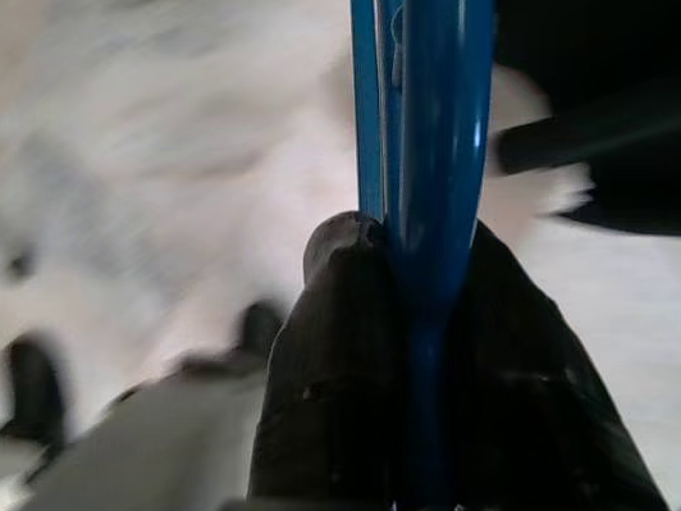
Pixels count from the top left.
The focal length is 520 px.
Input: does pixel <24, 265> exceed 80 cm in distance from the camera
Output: Nope.
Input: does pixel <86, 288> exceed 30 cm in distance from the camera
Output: Yep.
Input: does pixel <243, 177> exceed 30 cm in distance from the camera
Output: Yep.
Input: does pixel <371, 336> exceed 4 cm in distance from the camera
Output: Yep.
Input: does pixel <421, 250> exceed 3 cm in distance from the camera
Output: Yep.
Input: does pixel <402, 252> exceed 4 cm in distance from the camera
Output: Yep.
